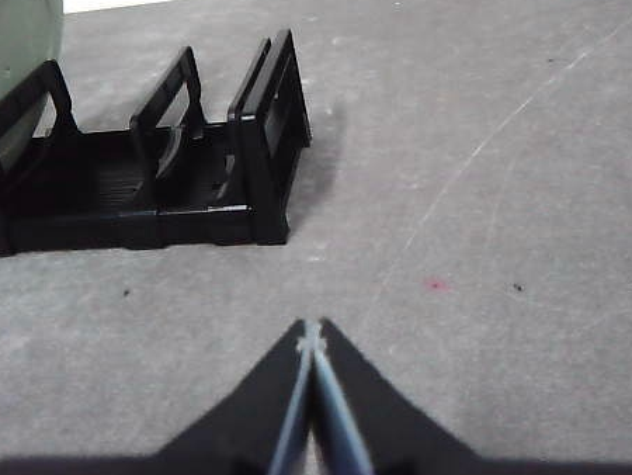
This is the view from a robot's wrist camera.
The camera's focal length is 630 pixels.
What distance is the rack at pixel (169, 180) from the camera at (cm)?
38.5 cm or so.
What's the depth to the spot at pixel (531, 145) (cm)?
Its depth is about 38.6 cm.
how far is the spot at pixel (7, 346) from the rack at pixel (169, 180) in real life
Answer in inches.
About 5.0 in.
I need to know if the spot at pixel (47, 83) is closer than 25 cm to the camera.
No.
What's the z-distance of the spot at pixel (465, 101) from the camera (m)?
0.445 m, roughly.
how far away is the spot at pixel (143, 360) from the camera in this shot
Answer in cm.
Roughly 29.5 cm.
